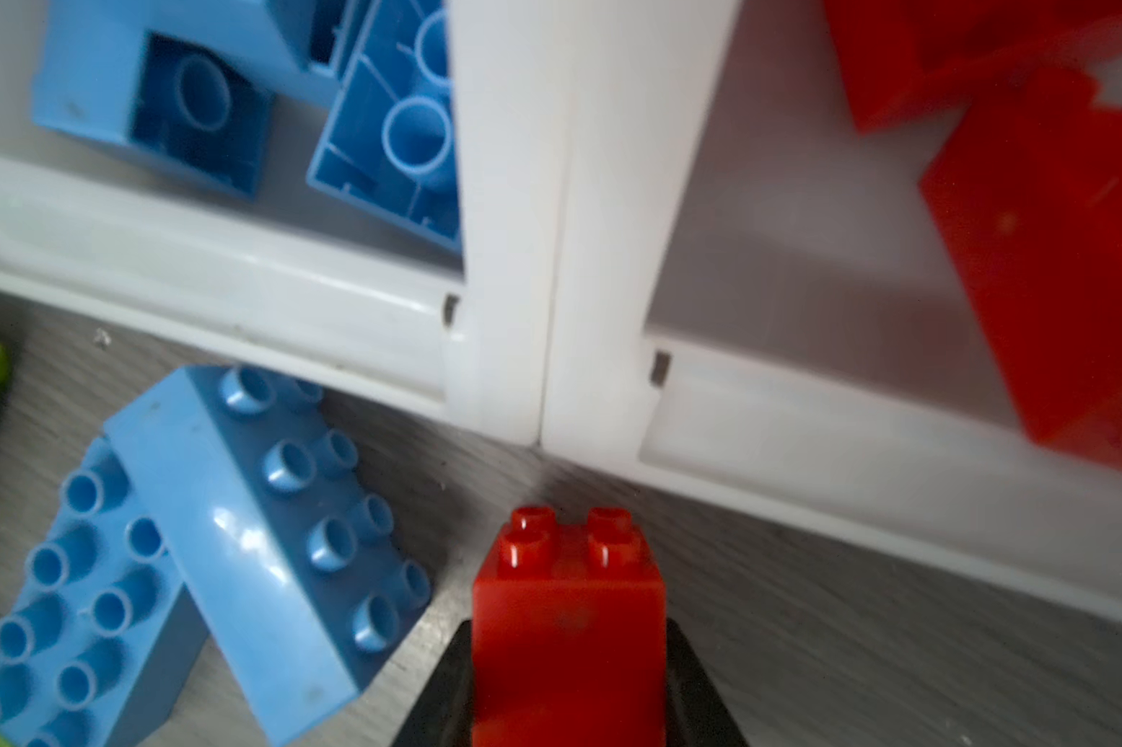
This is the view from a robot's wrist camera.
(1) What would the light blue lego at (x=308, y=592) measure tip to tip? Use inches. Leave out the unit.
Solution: 2.5
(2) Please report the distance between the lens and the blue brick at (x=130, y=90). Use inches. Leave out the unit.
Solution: 3.3
